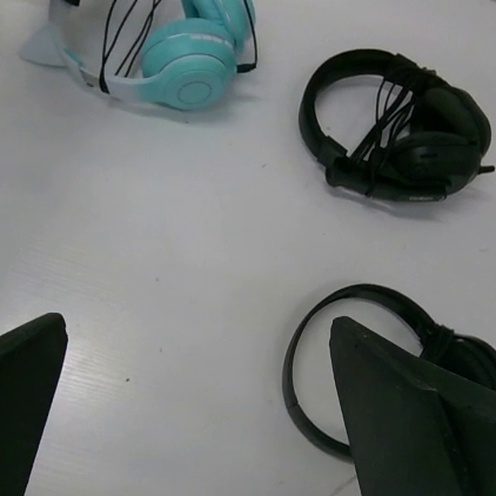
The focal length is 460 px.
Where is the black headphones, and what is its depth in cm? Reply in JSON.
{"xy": [427, 165], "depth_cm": 41.8}
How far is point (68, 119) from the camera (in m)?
0.449
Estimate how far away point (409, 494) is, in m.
0.090
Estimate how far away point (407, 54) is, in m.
0.545
